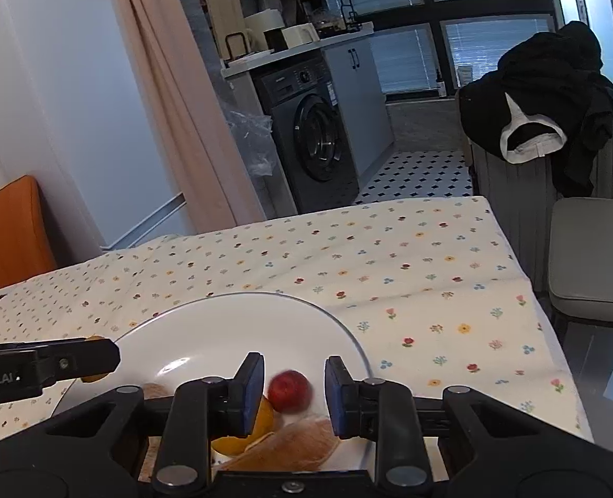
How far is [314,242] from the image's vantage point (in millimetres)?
383

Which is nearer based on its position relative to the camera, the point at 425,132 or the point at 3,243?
the point at 3,243

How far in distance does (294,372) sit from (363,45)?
2.477 meters

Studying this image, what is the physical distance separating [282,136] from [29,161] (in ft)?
3.329

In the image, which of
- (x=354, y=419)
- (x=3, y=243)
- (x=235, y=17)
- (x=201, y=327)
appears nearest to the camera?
(x=354, y=419)

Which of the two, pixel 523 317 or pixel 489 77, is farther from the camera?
pixel 489 77

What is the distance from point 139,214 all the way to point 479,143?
0.973 m

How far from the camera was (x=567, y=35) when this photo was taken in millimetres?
745

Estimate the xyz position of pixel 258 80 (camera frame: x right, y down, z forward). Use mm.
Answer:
(-189, -686, 1483)

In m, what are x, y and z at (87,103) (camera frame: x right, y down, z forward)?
(-0.605, -0.414, 0.913)

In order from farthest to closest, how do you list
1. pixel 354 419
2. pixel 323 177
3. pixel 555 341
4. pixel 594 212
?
pixel 323 177, pixel 594 212, pixel 555 341, pixel 354 419

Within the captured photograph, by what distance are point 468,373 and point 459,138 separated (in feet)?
8.123

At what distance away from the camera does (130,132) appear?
3.423 feet

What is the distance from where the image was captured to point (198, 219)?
1.263 metres

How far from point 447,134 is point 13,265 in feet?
8.144

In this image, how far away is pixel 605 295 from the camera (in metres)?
0.575

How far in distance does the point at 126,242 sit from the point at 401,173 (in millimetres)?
1763

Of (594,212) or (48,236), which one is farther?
(48,236)

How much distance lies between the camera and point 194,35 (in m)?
1.258

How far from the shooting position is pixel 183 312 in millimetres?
269

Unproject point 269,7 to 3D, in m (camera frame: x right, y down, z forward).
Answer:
(-0.224, -1.586, 2.197)

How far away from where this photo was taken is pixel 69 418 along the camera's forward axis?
0.225 feet

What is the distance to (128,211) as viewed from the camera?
3.473 feet
